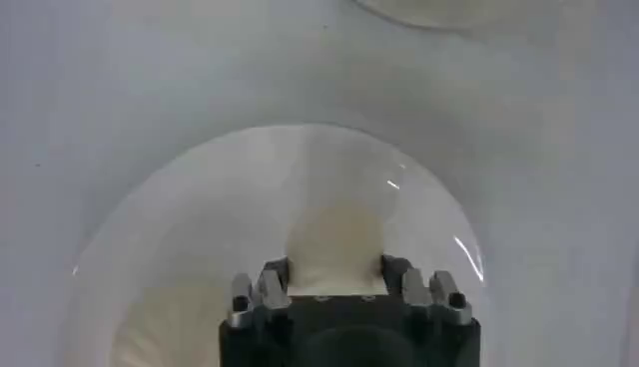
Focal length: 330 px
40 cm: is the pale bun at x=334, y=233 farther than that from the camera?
no

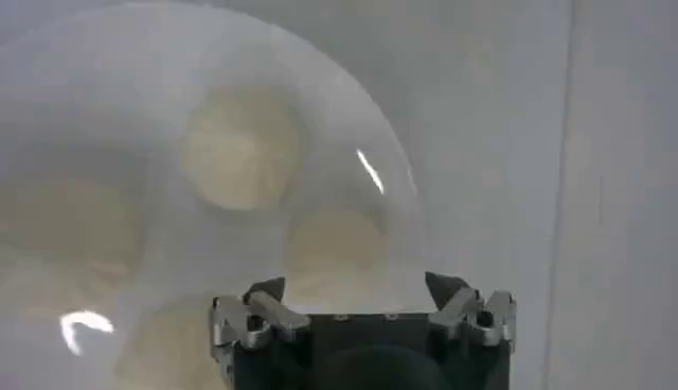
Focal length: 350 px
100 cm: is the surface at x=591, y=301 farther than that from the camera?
no

